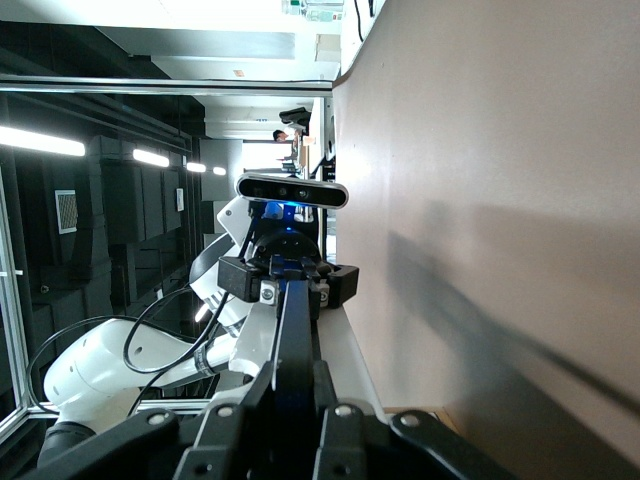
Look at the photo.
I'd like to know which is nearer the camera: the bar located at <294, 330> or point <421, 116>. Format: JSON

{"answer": "bar located at <294, 330>"}

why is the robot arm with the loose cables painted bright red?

it's not red, it's white

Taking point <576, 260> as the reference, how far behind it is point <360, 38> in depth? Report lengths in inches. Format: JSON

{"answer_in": 26.8}

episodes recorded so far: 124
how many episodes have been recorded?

124 episodes

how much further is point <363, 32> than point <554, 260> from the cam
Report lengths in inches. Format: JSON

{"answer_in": 24.2}

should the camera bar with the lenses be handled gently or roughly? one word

gently

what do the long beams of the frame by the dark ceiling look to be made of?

metal, maybe aluminium

